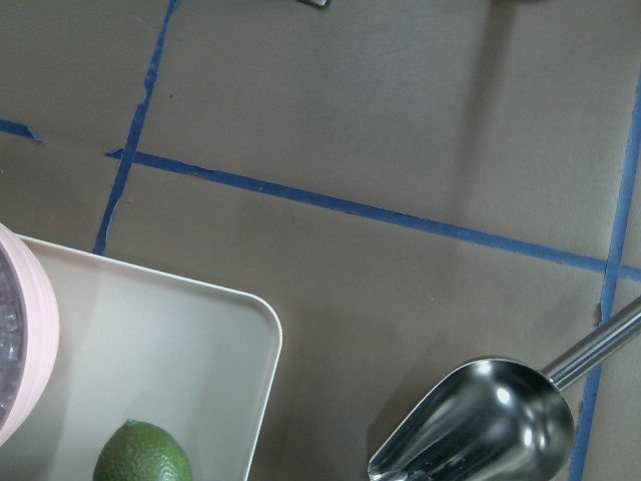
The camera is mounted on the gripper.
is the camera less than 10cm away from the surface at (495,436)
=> Nope
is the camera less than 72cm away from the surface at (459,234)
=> Yep
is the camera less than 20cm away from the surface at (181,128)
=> Nope
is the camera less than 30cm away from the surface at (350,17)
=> Nope
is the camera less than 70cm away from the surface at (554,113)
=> Yep
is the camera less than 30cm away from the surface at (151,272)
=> Nope
